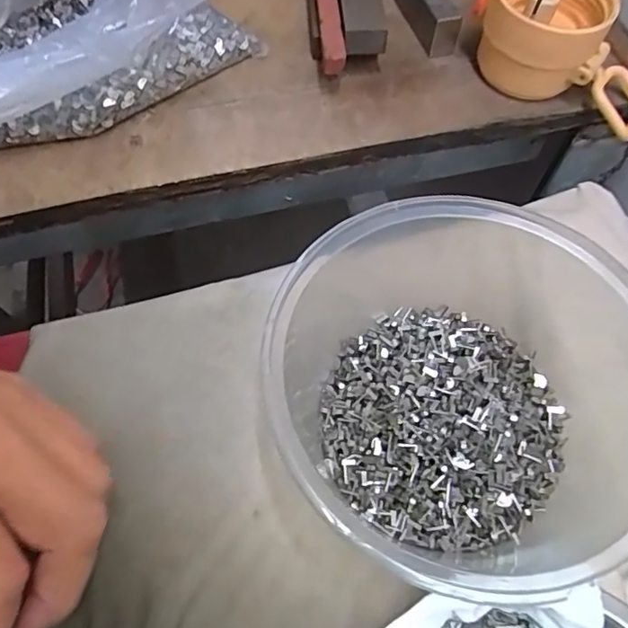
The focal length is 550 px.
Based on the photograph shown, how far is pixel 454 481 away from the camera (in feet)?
0.734

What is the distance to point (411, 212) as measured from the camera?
220mm

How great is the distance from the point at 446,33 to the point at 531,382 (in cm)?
21.7

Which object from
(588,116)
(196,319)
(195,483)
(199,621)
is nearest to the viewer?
(199,621)

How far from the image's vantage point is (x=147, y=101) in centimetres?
30.0

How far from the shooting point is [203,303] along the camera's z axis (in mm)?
286

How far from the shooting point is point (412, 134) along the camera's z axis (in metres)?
0.300

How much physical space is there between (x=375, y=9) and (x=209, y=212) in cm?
15.5

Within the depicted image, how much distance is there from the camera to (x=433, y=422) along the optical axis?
0.228 metres

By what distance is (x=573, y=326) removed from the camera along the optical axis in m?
0.231

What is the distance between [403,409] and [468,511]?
4.6cm

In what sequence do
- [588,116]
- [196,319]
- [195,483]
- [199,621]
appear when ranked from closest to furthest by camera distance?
[199,621] < [195,483] < [196,319] < [588,116]

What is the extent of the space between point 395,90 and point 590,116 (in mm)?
114

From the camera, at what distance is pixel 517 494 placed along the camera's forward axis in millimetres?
221

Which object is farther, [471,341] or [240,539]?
[471,341]

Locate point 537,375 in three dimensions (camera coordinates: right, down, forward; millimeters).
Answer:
(99, 27, 247)

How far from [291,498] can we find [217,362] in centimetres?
7.2

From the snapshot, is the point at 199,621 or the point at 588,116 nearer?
the point at 199,621

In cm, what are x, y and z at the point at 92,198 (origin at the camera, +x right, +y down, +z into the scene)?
(-11.2, -5.9, 27.9)

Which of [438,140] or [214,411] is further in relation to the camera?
[438,140]

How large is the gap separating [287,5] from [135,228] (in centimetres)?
17.7

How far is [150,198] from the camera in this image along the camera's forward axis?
0.286 meters

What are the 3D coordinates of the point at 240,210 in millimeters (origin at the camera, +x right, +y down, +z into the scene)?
(-47, -66, 349)
